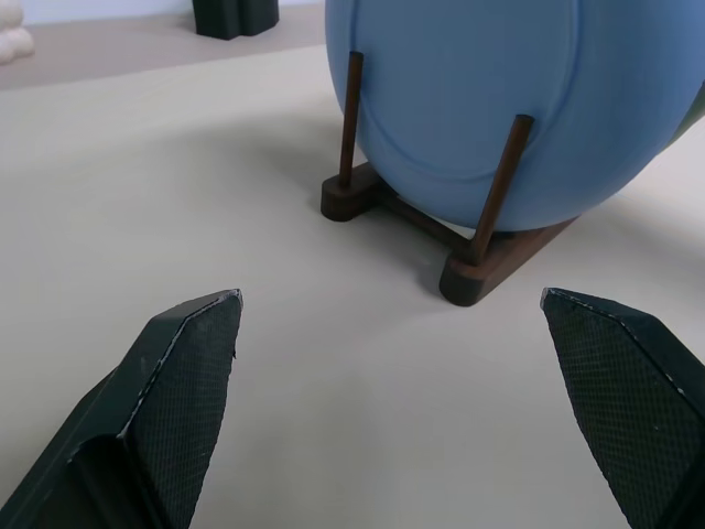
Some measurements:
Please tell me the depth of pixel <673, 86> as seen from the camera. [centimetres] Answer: 15.4 cm
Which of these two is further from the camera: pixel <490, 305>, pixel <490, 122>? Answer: Pixel <490, 305>
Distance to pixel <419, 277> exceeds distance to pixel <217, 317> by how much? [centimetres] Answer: 14.7 cm
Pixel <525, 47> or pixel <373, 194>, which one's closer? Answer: Pixel <525, 47>
